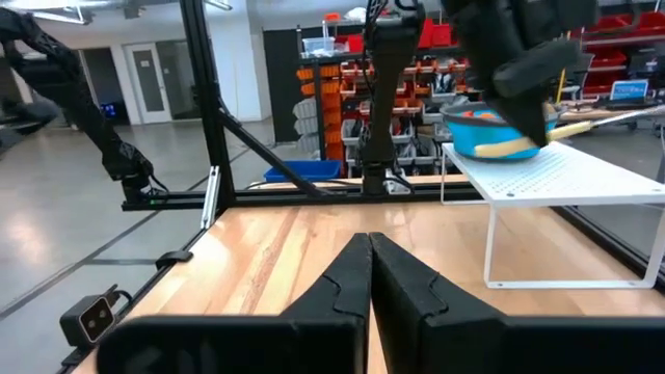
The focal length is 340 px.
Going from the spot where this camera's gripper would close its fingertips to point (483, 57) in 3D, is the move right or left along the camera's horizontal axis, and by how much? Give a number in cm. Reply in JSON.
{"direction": "right", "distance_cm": 13.0}

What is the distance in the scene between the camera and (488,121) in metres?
0.514

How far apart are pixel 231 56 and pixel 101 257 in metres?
3.514

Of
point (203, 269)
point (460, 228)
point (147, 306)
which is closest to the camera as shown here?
point (147, 306)

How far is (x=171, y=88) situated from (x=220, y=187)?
15.962ft

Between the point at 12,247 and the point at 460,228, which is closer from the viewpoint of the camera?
the point at 460,228

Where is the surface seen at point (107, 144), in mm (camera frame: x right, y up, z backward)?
(-518, 101, -761)

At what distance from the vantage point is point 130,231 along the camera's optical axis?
2.646 metres

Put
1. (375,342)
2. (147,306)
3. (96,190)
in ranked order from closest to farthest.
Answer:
(375,342) < (147,306) < (96,190)

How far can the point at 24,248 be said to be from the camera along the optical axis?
8.195 ft

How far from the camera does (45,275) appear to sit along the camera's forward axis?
2.118m

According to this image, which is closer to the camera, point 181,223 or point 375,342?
point 375,342

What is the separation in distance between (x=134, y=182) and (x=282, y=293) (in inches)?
22.50

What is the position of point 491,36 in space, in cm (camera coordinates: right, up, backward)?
(14.3, 13.8, -30.3)

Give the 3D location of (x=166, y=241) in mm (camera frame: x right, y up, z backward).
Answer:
(-1233, -387, -2464)

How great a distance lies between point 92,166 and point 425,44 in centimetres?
467.7

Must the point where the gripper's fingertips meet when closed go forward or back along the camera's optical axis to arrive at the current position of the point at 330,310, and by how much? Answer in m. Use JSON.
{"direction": "back", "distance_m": 0.050}

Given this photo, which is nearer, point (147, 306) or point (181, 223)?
point (147, 306)

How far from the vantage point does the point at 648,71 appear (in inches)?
142.66

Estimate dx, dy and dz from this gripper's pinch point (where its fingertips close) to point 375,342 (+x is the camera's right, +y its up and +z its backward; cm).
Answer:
(3.8, -16.2, -28.5)

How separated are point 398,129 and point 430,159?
0.308 m

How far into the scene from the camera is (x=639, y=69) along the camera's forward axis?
370.4 centimetres

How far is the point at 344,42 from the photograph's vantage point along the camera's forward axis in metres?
2.789

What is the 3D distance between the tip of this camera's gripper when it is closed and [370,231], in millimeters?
556

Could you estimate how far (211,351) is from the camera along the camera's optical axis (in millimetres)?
35

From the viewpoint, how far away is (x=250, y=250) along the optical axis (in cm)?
62.3

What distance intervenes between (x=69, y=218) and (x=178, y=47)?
289.2 centimetres
